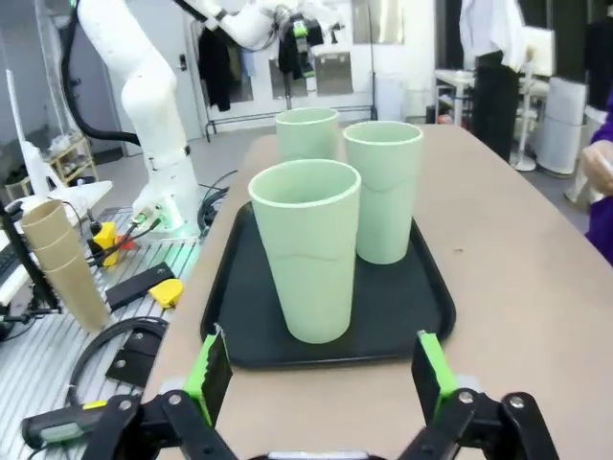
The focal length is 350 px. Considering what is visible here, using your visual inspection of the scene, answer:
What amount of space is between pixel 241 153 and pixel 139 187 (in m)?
1.06

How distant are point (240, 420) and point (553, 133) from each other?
314.4 centimetres

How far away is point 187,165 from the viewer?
779 millimetres

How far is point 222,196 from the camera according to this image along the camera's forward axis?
2.885ft

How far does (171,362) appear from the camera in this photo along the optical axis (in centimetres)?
32.0

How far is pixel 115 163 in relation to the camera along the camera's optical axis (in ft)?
12.18

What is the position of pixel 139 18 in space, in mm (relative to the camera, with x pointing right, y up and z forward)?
(-2020, 2601, 3155)

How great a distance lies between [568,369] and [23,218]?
765mm

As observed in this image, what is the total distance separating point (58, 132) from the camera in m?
2.74

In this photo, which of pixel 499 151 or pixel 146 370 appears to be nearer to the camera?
pixel 146 370

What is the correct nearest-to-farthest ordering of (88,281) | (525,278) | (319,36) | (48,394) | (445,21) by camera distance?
(525,278)
(48,394)
(88,281)
(319,36)
(445,21)

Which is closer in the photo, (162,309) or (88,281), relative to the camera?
(88,281)

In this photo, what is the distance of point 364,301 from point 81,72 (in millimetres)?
4822

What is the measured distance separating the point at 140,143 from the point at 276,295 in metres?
0.60

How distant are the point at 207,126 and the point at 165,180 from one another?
3489 mm

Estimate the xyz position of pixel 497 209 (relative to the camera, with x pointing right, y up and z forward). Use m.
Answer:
(0.305, 0.050, 0.512)

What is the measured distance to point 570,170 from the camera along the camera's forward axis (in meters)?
2.44

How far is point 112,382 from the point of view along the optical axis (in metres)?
0.44

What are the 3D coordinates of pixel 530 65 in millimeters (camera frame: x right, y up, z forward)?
(1759, 1398, 2153)

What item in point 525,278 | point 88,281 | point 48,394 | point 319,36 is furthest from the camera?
point 319,36

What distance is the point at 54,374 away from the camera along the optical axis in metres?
0.45

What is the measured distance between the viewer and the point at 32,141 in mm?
2364

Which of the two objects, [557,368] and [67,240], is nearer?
[557,368]
